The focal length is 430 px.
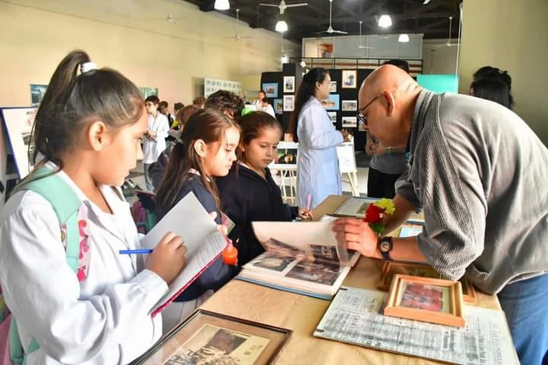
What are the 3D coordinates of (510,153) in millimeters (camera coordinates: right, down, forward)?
(536, -65, 964)

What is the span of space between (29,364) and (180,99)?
353 inches

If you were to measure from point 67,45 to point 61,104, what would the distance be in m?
6.60

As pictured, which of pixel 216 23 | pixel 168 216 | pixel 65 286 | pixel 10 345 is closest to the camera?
pixel 65 286

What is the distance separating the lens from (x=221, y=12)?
428 inches

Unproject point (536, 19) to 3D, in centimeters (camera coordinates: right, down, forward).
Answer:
(153, -96, 249)

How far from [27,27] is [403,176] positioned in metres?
6.13

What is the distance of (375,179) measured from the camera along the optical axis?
9.12 feet

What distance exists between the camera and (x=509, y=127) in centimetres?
97

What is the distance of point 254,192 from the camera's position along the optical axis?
164cm

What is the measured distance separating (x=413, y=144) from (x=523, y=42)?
200cm

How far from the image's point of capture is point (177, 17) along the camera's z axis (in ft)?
30.1

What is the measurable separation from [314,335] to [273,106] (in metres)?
9.71

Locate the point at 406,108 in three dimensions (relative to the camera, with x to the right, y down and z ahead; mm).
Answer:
(345, -191, 1104)

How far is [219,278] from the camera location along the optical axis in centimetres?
121

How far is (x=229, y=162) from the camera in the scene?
150 cm

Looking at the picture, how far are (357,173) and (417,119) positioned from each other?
6694mm

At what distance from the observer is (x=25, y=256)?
0.69 m

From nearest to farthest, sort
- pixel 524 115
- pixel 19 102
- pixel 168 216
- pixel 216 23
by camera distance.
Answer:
pixel 168 216
pixel 524 115
pixel 19 102
pixel 216 23

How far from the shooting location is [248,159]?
178 cm

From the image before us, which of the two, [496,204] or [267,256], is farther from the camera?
[267,256]

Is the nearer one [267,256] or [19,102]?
[267,256]

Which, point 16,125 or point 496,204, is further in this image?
point 16,125
